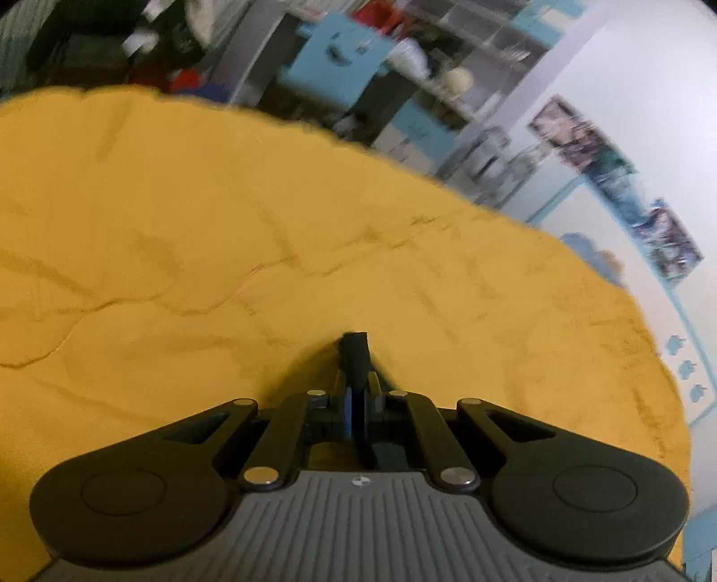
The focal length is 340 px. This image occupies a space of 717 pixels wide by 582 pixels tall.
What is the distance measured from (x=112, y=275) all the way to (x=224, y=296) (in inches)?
3.24

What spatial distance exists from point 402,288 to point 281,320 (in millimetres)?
165

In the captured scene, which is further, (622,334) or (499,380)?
(622,334)

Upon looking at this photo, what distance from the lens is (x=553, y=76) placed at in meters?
1.427

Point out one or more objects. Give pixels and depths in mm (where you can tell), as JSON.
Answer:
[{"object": "pants", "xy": [354, 352]}, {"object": "bedspread", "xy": [223, 246], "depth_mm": 241}]

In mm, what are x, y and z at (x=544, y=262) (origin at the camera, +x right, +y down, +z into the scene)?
(542, -98, 846)

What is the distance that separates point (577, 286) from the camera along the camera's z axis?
976mm

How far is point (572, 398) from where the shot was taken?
524 mm

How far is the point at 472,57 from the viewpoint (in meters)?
1.748

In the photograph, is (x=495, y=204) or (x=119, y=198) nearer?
(x=119, y=198)

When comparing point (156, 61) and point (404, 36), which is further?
point (404, 36)

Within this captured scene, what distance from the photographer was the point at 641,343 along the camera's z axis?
40.47 inches

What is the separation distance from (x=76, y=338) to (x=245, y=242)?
0.156 m

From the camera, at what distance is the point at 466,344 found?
0.381 m

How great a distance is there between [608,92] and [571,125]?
1.196ft

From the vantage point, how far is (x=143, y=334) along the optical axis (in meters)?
0.164

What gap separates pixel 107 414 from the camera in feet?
0.422

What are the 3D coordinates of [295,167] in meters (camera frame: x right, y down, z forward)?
(-0.067, -0.143, 0.344)
